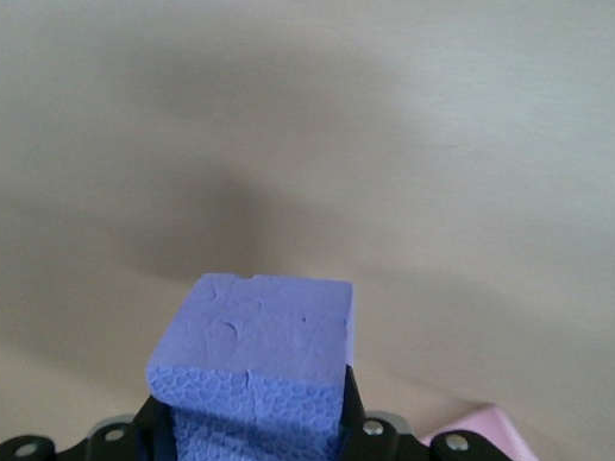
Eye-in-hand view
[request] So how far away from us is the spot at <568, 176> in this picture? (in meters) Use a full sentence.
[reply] The spot at <568, 176> has a depth from the camera of 0.251 meters.
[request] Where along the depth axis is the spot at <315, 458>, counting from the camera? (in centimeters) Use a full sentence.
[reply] The depth of the spot at <315, 458> is 13.4 centimeters.
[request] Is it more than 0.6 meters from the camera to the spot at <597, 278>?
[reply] No.
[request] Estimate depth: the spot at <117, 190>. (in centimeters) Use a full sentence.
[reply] The z-distance from the camera to the spot at <117, 190> is 28.4 centimeters.
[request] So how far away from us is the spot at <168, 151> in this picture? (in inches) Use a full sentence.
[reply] Measured from the camera, the spot at <168, 151> is 10.7 inches away.
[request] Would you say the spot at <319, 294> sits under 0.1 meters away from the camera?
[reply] No.
